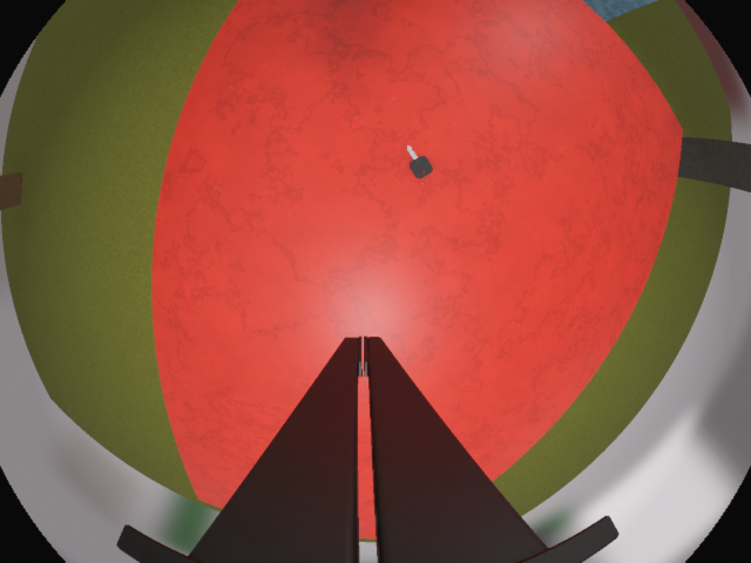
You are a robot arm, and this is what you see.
Q1. Find the depth of the key. I need it in m.
A1. About 0.280 m.

Q2. The point at (475, 27) vs the point at (272, 87), closer to tool tip?
A2. The point at (272, 87).

Q3. What's the offset between my fingertips and the point at (263, 13), per axis of my own frame in m?
A3. Left 0.134 m / up 0.329 m / forward 0.221 m.

Q4. wrist camera vertical offset from the tool axis to the key
I need it in m.
A4. Up 0.090 m.

Q5. How far do I need to slide sideways to line up with the key in m?
A5. Right 0.067 m.

